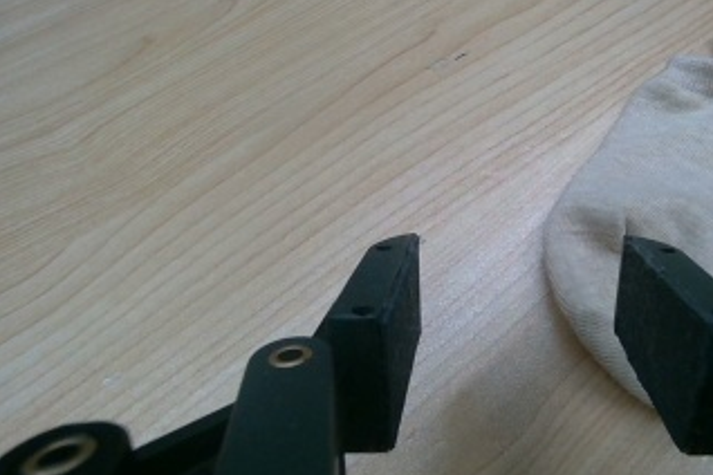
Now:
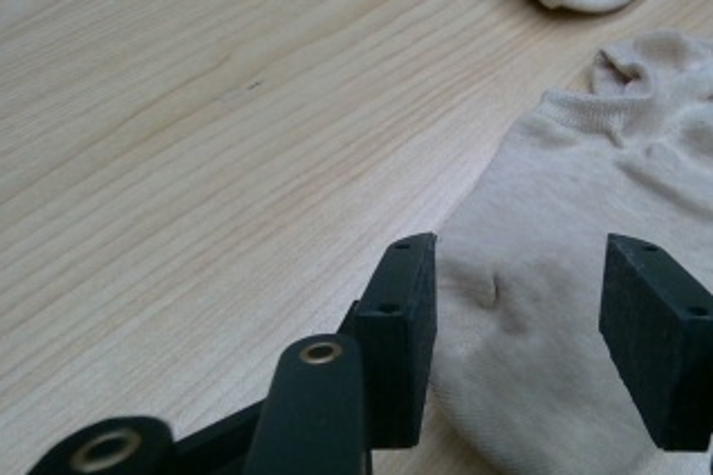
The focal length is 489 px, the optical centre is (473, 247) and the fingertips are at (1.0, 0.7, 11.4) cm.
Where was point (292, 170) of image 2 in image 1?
[505, 131]
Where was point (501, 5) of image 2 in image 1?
out of view
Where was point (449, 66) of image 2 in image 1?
[644, 39]
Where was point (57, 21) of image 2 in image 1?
[286, 3]
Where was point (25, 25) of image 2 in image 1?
[263, 8]
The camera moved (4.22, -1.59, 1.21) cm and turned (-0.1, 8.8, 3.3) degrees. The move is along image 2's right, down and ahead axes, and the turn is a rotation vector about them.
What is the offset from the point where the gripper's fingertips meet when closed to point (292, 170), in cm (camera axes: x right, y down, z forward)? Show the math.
In image 1: (505, 131)
Lens distortion: small
With the camera's turn undone = (505, 131) rotated by (0.1, -8.8, -3.3) degrees = (423, 130)
Parallax in x = 423 - 292 = 131 px
Pixels from centre = 423 - 473 = -50 px
Depth = (focal length · move right - pixels from centre · move ahead) / parallax = (489 · 4.22 - (-50) · 1.21) / 131 = (2063.58 - (-60.5)) / 131 = 2124.08 / 131 = 16.2 cm
Right of the camera = (x - centre x) · depth / focal length = (292 - 473) · 16.2 / 489 = -6.0 cm
Down from the camera = (y - centre y) · depth / focal length = (170 - 247) · 16.2 / 489 = -2.6 cm
Offset = (right, down, depth) - fingertips = (-6.0, -2.6, 16.2) - (1.0, 0.7, 11.4) = (-7.0, -3.3, 4.8) cm
Between the fingers? no
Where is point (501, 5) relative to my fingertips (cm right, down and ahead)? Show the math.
In image 1: out of view, so can't triangulate
Depth by eye ≈ 21.3 cm
Right of the camera = (x - centre x) · depth / focal length = (501 - 473) · 21.3 / 489 = 1.2 cm
Down from the camera = (y - centre y) · depth / focal length = (5 - 247) · 21.3 / 489 = -10.5 cm
Offset = (right, down, depth) - fingertips = (1.2, -10.5, 21.3) - (1.0, 0.7, 11.4) = (0.2, -11.2, 9.9) cm
Between the fingers? no
